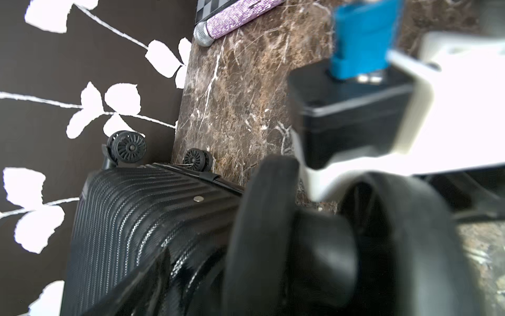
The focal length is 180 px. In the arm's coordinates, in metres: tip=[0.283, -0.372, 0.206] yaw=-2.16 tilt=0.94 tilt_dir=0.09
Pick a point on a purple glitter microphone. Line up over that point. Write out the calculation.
Purple glitter microphone: at (244, 10)
Going straight down, the gripper lands at: (342, 218)
Offset right in the image ~ -0.126 m
Offset up in the image ~ 0.366 m
Image right, in the arm's axes = (cos(yaw), sin(yaw)) = (cos(-2.16), sin(-2.16)) = (-0.556, -0.831)
Image up, in the arm's axes = (-sin(yaw), cos(yaw)) = (0.831, -0.556)
Move = offset right * image right + offset up * image up = -0.126 * (-0.556, -0.831) + 0.366 * (0.831, -0.556) = (0.374, -0.099) m
Goal = tip + move = (0.283, -0.372) + (0.374, -0.099) = (0.657, -0.471) m
Distance to move = sqrt(0.374**2 + (-0.099)**2) = 0.387 m
Lined up before moving (within 0.02 m)? 0.387 >= 0.02, so no
